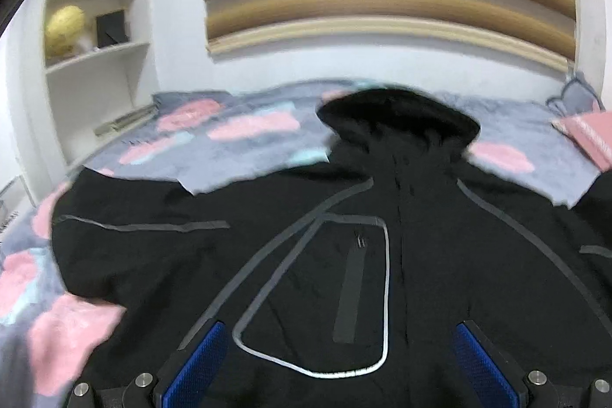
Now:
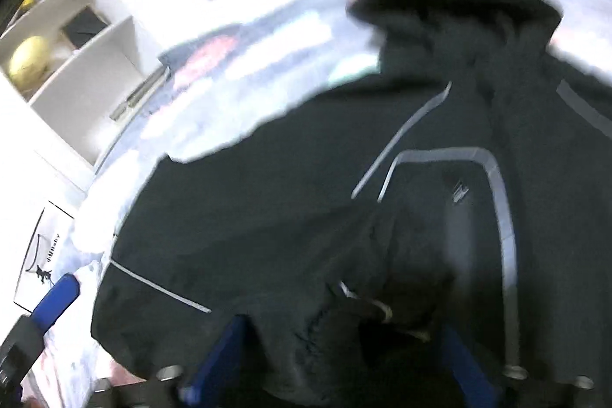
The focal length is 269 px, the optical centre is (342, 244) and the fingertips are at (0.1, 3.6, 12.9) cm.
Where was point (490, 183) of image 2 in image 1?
[386, 240]
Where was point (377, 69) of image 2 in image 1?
[327, 159]
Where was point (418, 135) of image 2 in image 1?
[340, 206]
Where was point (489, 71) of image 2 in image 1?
[407, 170]
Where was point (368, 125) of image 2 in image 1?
[307, 195]
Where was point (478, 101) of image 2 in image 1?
[393, 188]
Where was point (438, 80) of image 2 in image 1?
[368, 173]
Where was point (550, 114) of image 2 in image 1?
[446, 200]
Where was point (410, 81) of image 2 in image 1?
[348, 171]
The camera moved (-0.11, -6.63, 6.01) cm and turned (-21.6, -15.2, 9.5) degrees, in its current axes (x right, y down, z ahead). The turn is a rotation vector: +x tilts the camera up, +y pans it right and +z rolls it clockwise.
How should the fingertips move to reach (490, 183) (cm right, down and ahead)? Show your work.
In image 1: (386, 240)
Lens distortion: too large to triangulate
Estimated depth ≈ 15.0 cm
Right of the camera ≈ 9.4 cm
Down from the camera ≈ -3.9 cm
From the fingertips = (right, down, depth) - fingertips = (9.4, -3.9, 15.0) - (0.1, 3.6, 12.9) = (9.3, -7.5, 2.1) cm
If I closed now, would that point be between the fingertips? no
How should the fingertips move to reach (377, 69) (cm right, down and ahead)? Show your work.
In image 1: (327, 159)
Lens distortion: too large to triangulate
Estimated depth ≈ 22.5 cm
Right of the camera ≈ 3.5 cm
Down from the camera ≈ -17.4 cm
From the fingertips = (right, down, depth) - fingertips = (3.5, -17.4, 22.5) - (0.1, 3.6, 12.9) = (3.4, -21.0, 9.6) cm
If I closed now, would that point be between the fingertips? no
